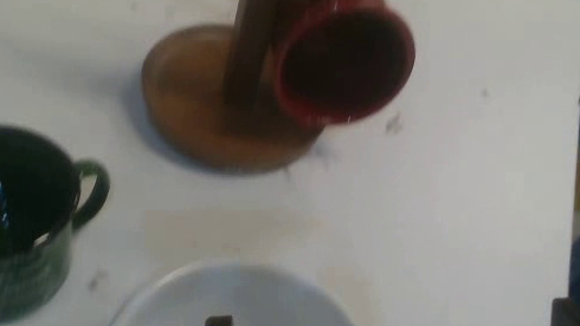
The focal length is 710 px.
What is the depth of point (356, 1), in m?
0.45
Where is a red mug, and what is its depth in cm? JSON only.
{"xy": [342, 47], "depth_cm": 54.1}
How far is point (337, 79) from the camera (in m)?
0.53
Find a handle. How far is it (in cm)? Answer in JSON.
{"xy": [89, 168], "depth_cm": 42.2}
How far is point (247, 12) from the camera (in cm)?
47.9
